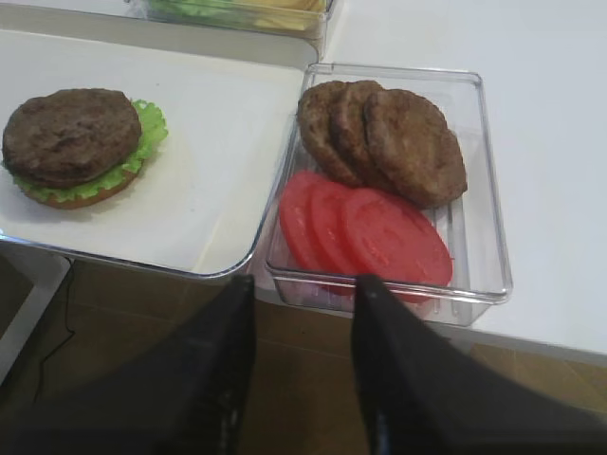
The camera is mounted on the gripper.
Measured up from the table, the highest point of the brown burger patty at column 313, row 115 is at 0.060 m.
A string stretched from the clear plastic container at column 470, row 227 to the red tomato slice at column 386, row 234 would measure 0.075 m.
